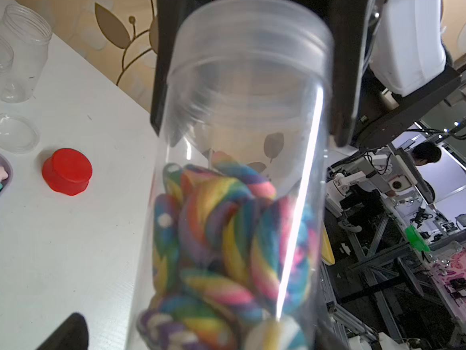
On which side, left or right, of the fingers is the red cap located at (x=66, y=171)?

Left

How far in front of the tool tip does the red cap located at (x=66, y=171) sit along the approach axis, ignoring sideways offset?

306 millimeters

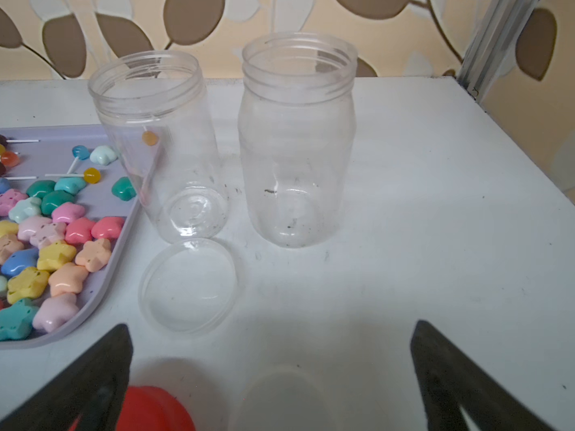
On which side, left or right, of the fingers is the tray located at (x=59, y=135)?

Left

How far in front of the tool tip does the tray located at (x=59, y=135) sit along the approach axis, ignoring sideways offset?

255 millimeters

